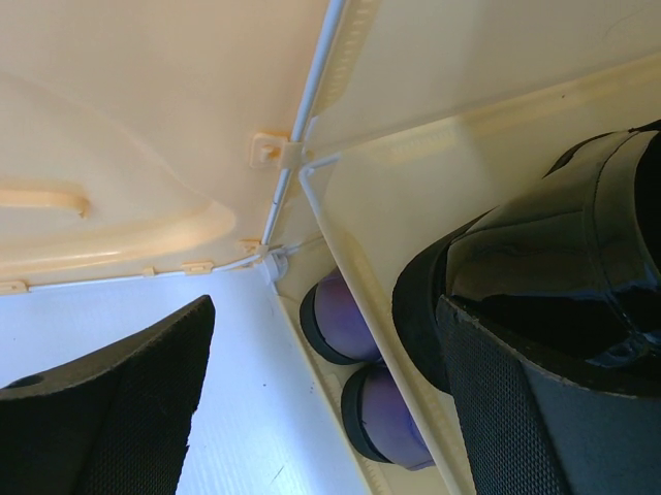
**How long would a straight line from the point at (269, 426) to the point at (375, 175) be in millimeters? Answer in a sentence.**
They're about 207 millimeters apart.

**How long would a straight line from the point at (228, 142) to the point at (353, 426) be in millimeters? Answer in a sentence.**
They're about 224 millimeters apart.

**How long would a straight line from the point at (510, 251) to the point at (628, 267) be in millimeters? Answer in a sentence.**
They're about 34 millimeters apart.

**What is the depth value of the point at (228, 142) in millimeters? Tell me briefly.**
Maybe 162 millimeters.

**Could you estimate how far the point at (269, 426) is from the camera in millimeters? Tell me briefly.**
Estimated at 301 millimeters.

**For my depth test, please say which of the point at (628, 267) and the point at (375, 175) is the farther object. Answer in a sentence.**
My answer is the point at (375, 175).

